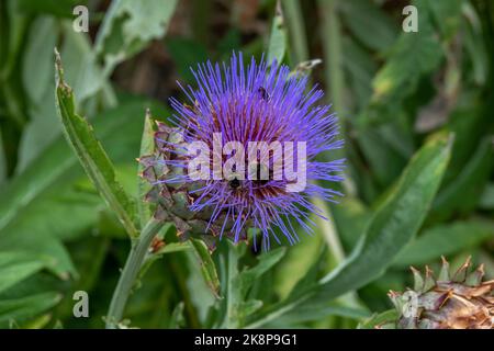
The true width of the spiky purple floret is 3.5 in.
